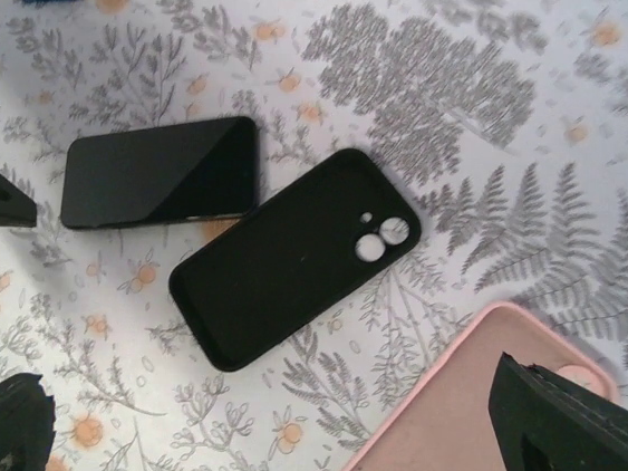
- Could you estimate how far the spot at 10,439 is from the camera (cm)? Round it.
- 8 cm.
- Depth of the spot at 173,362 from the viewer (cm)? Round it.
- 30 cm.
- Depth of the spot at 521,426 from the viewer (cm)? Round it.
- 10 cm.
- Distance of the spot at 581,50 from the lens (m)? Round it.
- 0.30 m.
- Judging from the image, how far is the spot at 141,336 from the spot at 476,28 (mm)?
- 297 mm.
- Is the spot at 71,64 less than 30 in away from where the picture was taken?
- Yes.
